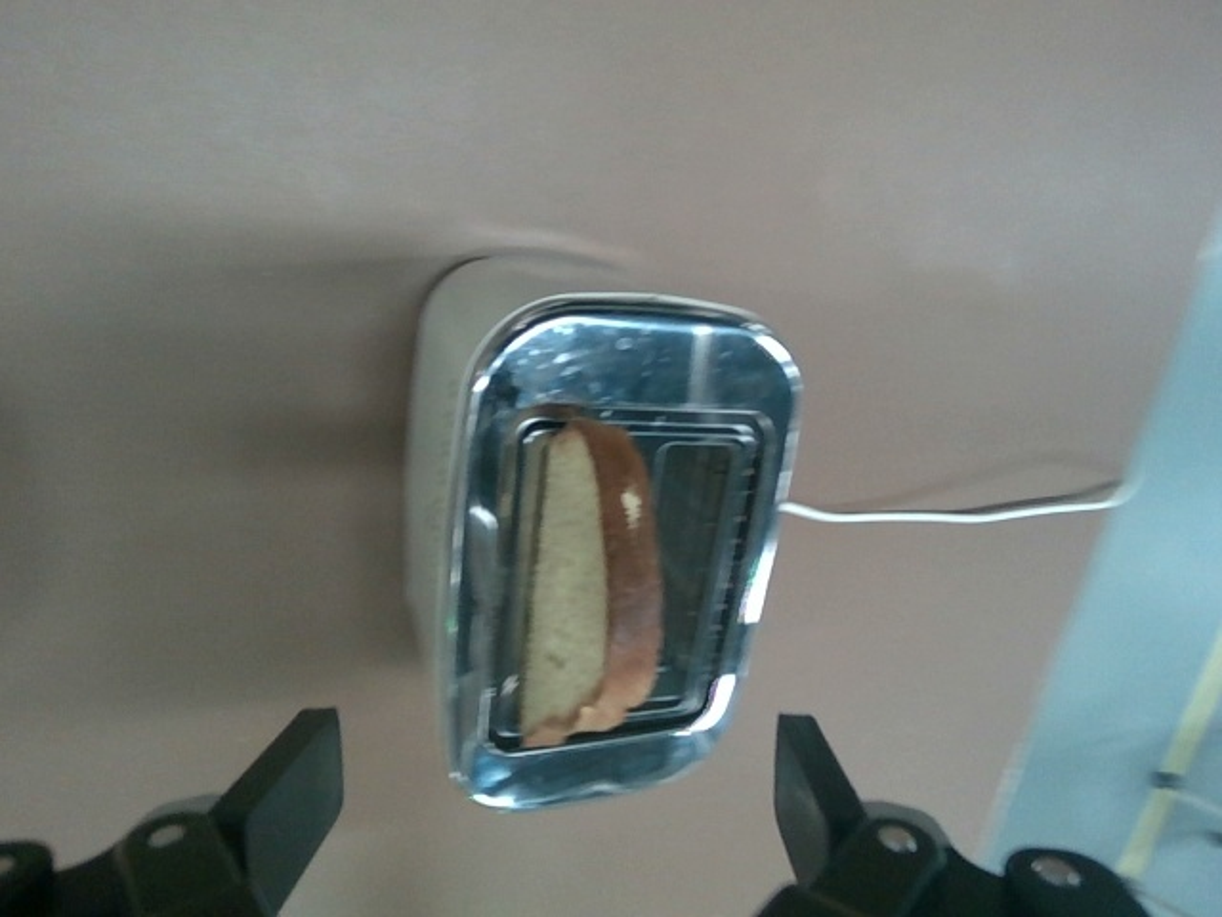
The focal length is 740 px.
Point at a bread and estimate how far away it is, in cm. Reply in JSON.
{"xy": [596, 577], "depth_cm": 24.6}
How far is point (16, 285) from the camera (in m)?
0.367
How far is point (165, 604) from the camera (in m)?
0.444
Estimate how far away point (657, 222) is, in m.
0.473
